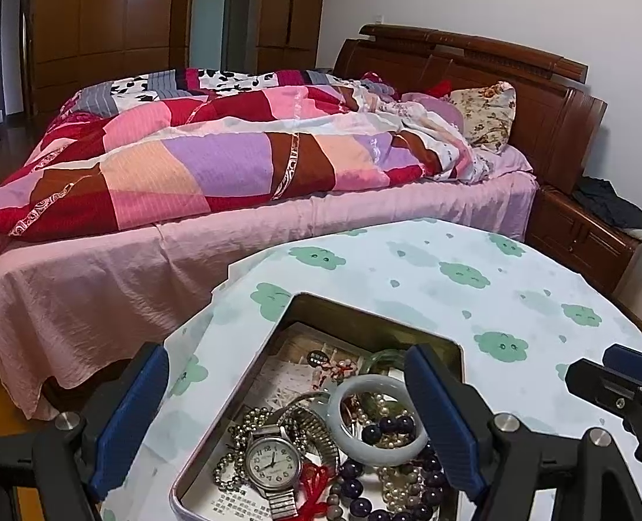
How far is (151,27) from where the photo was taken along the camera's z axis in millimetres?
2317

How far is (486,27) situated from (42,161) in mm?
2305

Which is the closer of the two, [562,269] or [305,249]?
[305,249]

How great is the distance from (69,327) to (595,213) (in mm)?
1832

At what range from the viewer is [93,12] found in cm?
195.6

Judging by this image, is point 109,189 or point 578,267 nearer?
point 109,189

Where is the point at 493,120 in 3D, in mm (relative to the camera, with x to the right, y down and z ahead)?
(820, -638, 1466)

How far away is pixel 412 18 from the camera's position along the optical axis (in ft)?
6.994

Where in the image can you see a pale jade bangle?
(377, 419)

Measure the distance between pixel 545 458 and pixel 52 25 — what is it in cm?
335.5

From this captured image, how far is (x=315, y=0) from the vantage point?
9.411 feet

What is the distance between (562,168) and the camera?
4.427ft

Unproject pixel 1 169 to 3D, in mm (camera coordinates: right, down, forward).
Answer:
(-2695, -768, 2114)

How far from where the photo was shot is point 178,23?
232.5cm

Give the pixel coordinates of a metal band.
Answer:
(274,461)

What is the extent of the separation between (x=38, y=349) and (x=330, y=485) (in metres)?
0.758

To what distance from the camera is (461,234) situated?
52.1 centimetres

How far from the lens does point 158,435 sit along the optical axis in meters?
0.214

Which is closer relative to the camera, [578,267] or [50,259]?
[50,259]

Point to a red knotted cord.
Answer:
(306,507)
